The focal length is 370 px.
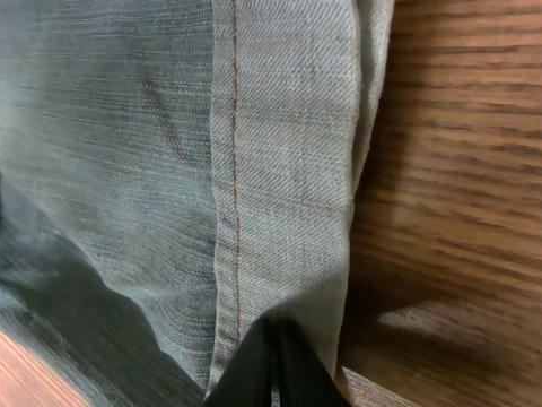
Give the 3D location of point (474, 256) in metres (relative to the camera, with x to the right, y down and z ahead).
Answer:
(0.039, 0.010, 0.068)

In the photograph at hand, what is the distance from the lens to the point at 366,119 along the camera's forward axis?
7.3cm

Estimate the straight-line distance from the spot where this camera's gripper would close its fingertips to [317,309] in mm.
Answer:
14

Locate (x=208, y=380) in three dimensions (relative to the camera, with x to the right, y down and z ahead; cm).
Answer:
(-2.0, 5.6, 11.6)

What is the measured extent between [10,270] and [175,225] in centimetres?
12.7

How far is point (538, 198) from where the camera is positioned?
0.06 meters

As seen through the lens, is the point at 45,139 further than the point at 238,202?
Yes

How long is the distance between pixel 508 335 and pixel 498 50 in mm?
52

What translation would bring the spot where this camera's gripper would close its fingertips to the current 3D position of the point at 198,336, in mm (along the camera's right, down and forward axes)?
(-26, 7, 22)

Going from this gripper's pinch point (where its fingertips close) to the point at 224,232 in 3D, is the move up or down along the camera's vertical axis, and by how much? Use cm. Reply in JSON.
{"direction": "up", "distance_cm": 2.7}

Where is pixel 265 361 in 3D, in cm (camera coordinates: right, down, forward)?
(-0.1, 3.0, 7.0)

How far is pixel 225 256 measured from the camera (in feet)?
0.34

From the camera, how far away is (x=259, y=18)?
0.08m

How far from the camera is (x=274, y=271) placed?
9.3 cm

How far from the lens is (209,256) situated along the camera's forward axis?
0.11 m

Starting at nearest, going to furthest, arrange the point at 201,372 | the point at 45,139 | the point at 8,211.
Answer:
the point at 201,372
the point at 45,139
the point at 8,211

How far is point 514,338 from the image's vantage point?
0.07 metres

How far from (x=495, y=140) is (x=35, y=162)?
0.540 ft

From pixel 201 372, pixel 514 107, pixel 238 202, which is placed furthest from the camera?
pixel 201 372

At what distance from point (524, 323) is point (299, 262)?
0.152ft

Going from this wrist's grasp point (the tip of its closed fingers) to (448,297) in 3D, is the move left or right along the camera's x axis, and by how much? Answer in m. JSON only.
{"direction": "right", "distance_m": 0.033}

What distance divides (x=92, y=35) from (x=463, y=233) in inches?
4.86

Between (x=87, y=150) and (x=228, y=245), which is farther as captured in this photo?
(x=87, y=150)

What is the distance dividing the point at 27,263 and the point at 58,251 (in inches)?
1.10

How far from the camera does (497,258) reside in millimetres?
66

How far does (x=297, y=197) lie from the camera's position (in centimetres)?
8.5

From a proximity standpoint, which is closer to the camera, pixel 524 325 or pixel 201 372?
pixel 524 325
